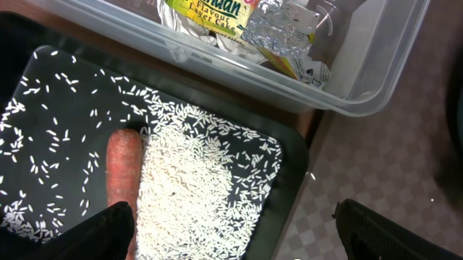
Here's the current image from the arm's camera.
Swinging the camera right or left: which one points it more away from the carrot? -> right
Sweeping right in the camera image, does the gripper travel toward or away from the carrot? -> away from
